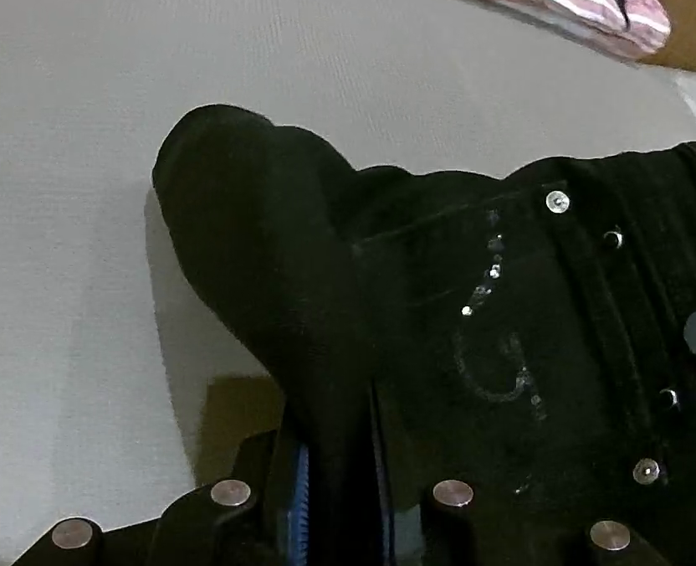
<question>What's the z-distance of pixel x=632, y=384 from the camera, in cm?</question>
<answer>That's 15.7 centimetres.</answer>
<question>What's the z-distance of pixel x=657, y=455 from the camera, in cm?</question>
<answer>That's 14.6 centimetres.</answer>
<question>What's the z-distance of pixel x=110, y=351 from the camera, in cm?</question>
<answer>That's 17.6 centimetres.</answer>
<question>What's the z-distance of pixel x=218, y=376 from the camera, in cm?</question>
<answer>That's 18.6 centimetres.</answer>
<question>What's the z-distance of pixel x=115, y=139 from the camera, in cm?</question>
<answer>That's 22.5 centimetres.</answer>
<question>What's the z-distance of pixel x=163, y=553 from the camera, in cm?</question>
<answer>That's 7.0 centimetres.</answer>
